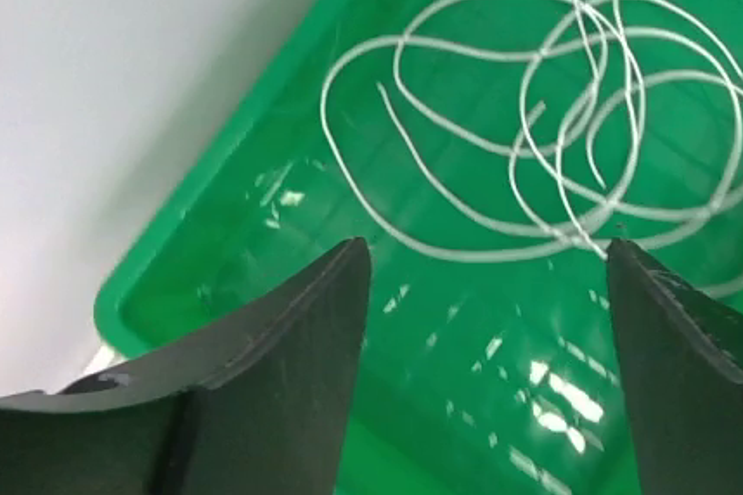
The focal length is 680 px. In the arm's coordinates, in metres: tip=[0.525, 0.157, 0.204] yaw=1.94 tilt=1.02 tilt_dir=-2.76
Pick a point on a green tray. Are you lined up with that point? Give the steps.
Green tray: at (456, 357)
Spot straight below the gripper: (481, 267)
Gap right in the picture ≈ -0.012 m
Gap up in the picture ≈ -0.042 m
Picture right, in the arm's axes = (cos(yaw), sin(yaw)) = (cos(1.94), sin(1.94)) = (-0.361, 0.933)
Picture up, in the arm's axes = (-sin(yaw), cos(yaw)) = (-0.933, -0.361)
Move = gap right × picture right + gap up × picture up = -0.012 × (-0.361, 0.933) + (-0.042) × (-0.933, -0.361) = (0.044, 0.004) m
Target = tip + move = (0.525, 0.157) + (0.044, 0.004) = (0.569, 0.161) m
Length of the move = √(0.044² + 0.004²) = 0.044 m
Lined up (within 0.02 m)? 0.044 ≥ 0.02, so no
